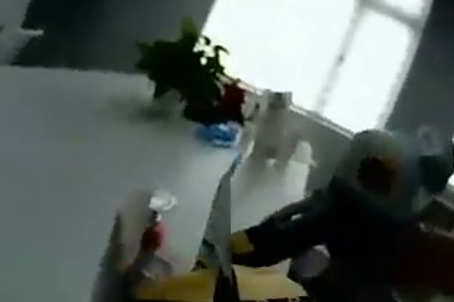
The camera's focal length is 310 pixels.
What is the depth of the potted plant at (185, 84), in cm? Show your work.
Real size ~ 28.5 cm
Edges: (158, 100), (223, 65)
Size in pixels = sqrt((223 - 158)**2 + (100 - 65)**2) = 74 px
Distance = focal length * real size / size in pixels = 310 * 28.5 / 74 = 119.4 cm
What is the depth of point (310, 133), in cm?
237.8
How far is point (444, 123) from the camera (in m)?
2.020
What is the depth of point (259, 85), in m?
2.480
